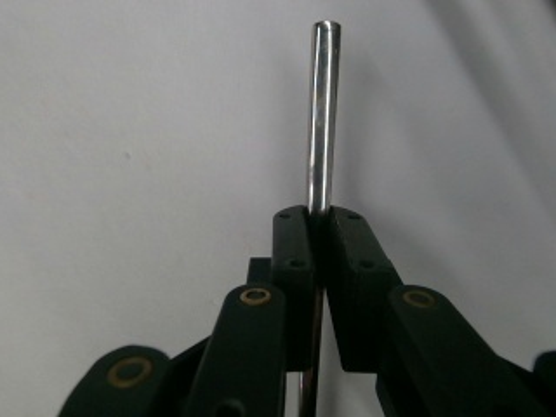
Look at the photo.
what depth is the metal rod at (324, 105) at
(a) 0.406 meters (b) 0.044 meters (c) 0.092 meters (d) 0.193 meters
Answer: c
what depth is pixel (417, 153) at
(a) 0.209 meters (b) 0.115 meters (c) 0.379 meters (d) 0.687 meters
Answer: b
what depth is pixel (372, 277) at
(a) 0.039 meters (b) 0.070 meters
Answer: b
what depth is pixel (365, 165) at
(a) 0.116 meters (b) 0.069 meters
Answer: a
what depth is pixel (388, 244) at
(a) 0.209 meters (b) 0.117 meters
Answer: b
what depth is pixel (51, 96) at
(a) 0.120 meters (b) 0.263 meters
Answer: a
